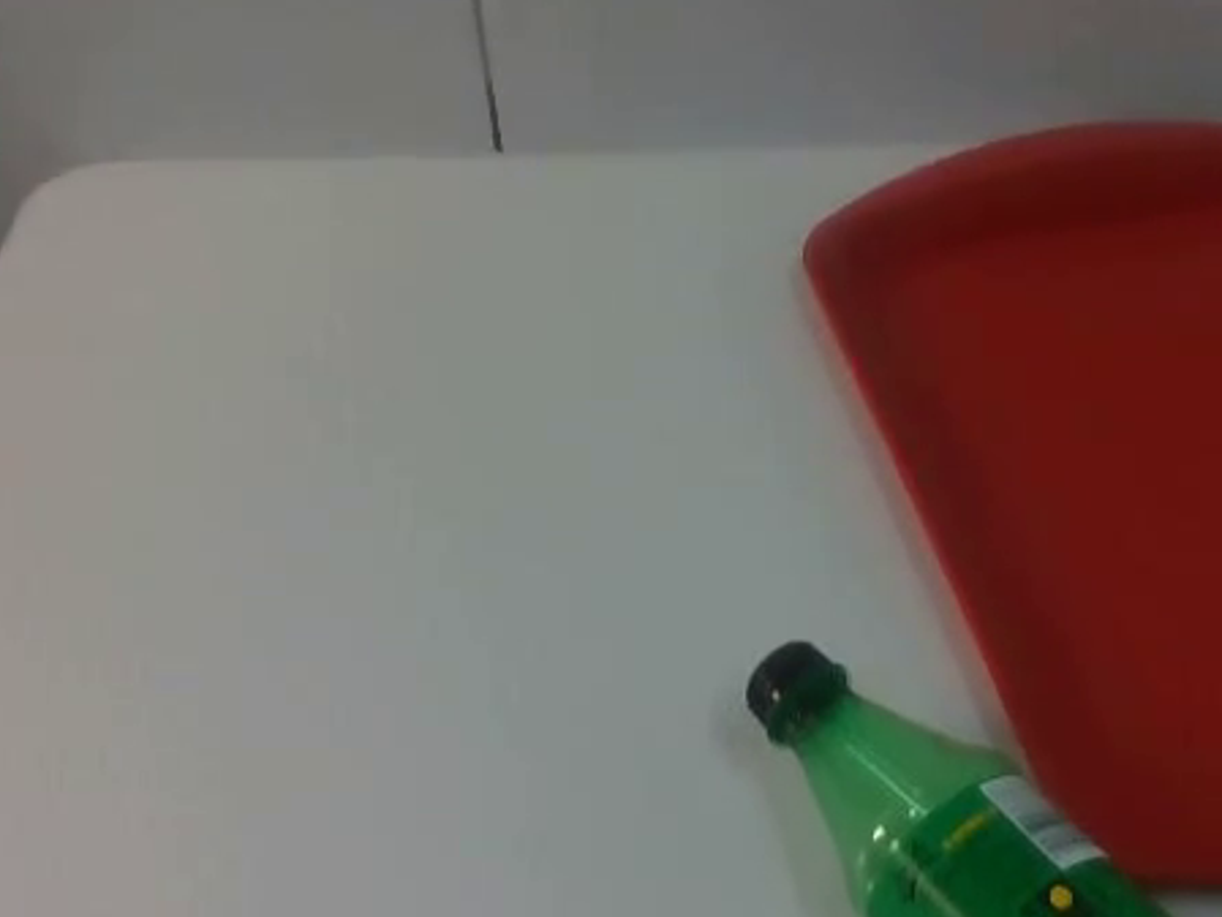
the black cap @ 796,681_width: 2.7 cm
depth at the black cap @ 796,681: 49.9 cm
